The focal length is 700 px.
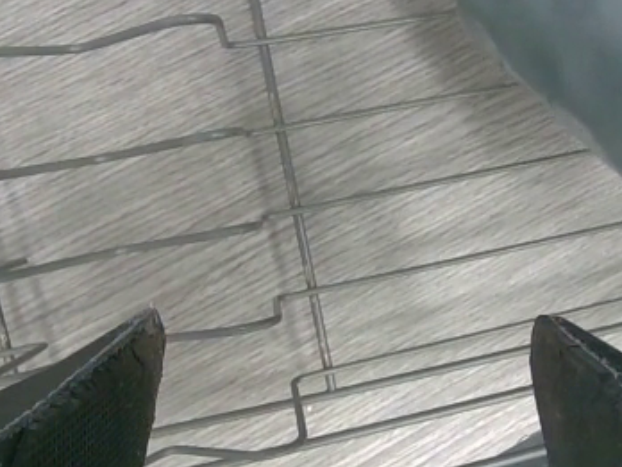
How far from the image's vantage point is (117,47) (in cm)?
26.7

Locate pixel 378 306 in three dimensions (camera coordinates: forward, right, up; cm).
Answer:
(28.3, 2.7, -3.0)

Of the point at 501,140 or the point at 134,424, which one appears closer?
the point at 134,424

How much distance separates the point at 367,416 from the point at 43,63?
184mm

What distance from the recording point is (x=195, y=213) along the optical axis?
274 millimetres

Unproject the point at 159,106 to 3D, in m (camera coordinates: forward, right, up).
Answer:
(0.270, -0.056, 0.047)

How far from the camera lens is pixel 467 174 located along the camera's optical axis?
0.922ft

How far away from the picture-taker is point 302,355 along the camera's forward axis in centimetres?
28.2

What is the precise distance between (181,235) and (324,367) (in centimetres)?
7.7

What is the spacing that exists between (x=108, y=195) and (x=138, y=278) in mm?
33

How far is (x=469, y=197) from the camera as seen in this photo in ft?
0.927

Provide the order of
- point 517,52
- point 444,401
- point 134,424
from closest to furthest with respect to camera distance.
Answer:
point 134,424
point 517,52
point 444,401

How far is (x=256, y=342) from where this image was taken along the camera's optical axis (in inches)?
11.04

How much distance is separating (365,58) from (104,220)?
0.386 ft

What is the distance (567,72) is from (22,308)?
0.691ft

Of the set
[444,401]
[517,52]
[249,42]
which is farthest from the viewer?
[444,401]

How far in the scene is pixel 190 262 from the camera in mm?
276

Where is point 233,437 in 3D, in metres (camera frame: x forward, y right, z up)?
(0.283, -0.031, -0.082)

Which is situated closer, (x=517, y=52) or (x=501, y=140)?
(x=517, y=52)

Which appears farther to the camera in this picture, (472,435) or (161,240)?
(472,435)

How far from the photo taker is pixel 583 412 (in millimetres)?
116

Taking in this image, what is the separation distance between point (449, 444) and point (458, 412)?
1.5cm

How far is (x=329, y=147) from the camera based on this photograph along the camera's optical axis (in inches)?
10.88
